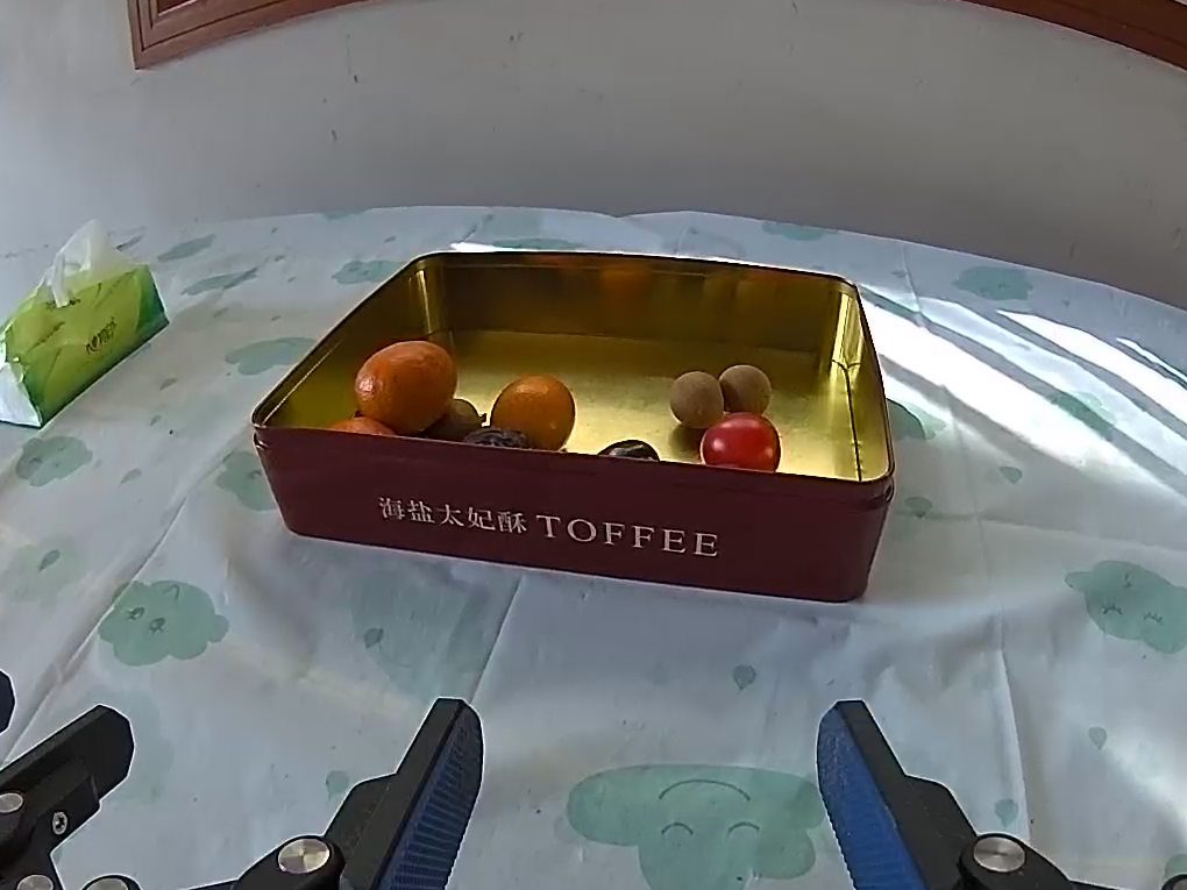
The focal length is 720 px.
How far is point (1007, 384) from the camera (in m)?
0.36
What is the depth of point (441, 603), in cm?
24.0
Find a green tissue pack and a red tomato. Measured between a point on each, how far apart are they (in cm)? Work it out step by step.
Green tissue pack: at (92, 310), depth ≈ 36.1 cm
Red tomato: at (745, 441), depth ≈ 27.3 cm
Difference in the image plane ≈ 43.0 cm
Depth difference = 36.1 - 27.3 = 8.8 cm
Total distance = √(difference in the image plane² + depth difference²) = √(43.0² + 8.8²) = 43.9 cm
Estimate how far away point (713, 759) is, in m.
0.20
